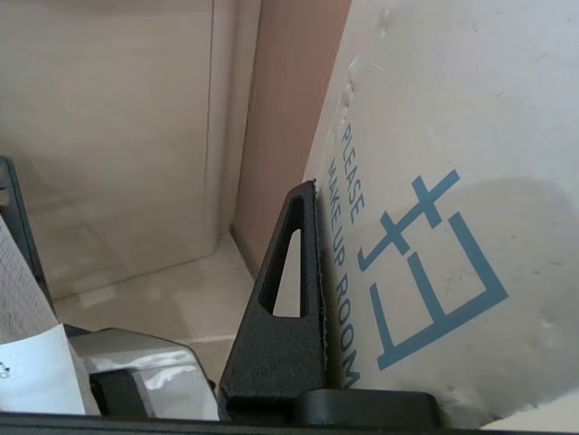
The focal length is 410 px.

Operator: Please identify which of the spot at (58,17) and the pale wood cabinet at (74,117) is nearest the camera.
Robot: the spot at (58,17)
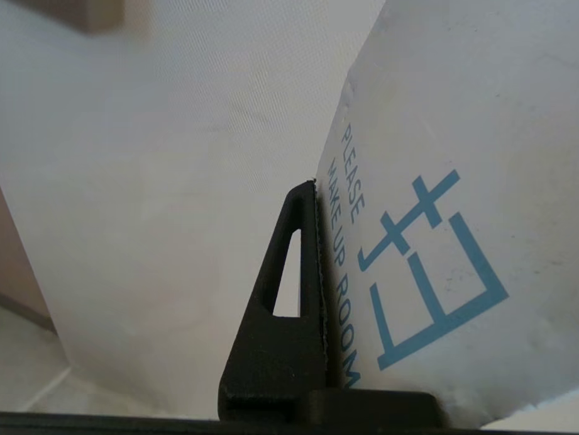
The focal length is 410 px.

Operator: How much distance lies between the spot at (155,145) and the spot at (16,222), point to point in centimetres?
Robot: about 24.3 cm
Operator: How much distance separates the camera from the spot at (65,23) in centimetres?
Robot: about 20.1 cm
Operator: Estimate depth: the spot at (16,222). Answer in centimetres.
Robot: about 39.7 cm
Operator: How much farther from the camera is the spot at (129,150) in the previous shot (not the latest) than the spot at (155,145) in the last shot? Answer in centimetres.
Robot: 54.3 cm
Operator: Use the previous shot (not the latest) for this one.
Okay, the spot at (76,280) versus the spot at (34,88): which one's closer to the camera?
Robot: the spot at (34,88)
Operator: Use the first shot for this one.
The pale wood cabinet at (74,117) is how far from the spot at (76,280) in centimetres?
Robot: about 44.1 cm
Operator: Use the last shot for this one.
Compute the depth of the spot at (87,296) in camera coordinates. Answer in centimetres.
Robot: about 49.2 cm
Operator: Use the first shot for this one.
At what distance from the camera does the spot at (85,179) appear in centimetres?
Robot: about 78.5 cm
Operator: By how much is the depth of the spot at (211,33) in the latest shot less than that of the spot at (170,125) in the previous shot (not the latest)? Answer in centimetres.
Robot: 62.1 cm
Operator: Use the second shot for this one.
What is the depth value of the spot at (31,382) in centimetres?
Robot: about 83.7 cm
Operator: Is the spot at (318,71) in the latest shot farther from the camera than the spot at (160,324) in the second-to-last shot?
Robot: no
